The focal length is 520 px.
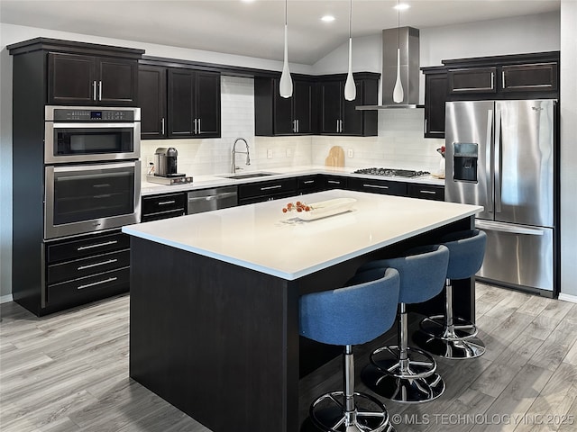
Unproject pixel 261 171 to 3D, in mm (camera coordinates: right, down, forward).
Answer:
(-355, -576, 6672)

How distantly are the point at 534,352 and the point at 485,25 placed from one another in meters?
3.70

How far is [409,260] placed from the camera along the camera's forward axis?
2777mm

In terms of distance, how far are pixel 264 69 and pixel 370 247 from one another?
4.43 metres

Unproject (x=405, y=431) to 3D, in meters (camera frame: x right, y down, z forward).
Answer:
(0.59, 1.09, 2.62)

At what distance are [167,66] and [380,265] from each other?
3443mm

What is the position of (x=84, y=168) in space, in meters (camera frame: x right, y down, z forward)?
(-1.67, -0.39, 4.22)

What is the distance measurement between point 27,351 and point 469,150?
4156 millimetres

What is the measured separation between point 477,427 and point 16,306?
3769 millimetres

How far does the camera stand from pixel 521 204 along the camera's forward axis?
15.6ft

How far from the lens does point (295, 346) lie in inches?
91.6

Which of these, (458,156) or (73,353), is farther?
(458,156)

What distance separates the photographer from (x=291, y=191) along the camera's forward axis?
635 cm

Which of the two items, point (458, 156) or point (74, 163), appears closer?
point (74, 163)

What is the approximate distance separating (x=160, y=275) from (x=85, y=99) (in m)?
2.05

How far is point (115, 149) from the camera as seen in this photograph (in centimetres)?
445

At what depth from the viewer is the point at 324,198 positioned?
4.17 metres

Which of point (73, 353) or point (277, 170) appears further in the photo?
point (277, 170)

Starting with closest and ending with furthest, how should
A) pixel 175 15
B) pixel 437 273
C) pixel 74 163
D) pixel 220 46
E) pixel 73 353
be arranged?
pixel 437 273 < pixel 73 353 < pixel 74 163 < pixel 175 15 < pixel 220 46

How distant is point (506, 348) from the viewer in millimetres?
3602

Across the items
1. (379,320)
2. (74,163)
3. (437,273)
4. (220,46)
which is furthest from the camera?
(220,46)

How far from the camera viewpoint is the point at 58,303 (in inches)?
167

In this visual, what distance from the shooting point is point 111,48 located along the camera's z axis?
14.1ft
